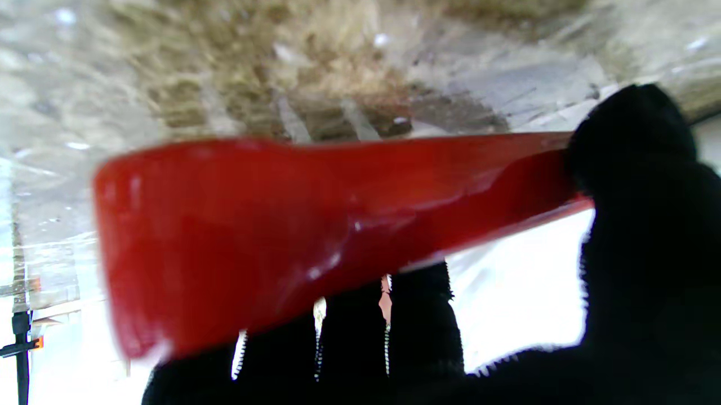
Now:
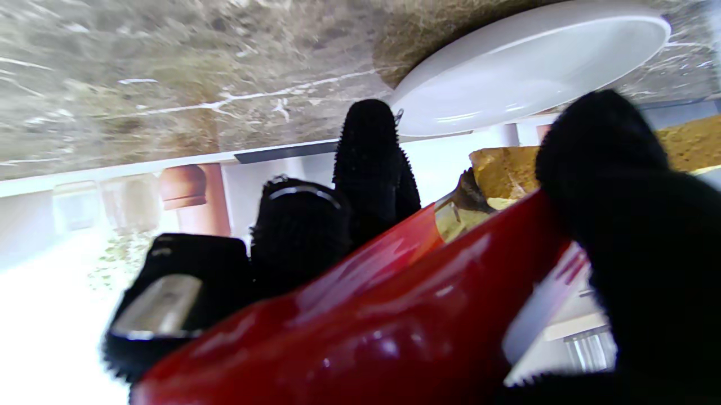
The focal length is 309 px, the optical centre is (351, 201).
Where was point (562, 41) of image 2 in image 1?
out of view
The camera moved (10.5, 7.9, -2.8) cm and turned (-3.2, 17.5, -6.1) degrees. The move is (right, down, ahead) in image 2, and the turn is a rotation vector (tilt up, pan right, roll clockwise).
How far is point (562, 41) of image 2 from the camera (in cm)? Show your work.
Match in image 1: out of view, so can't triangulate
Depth ≈ 27.1 cm
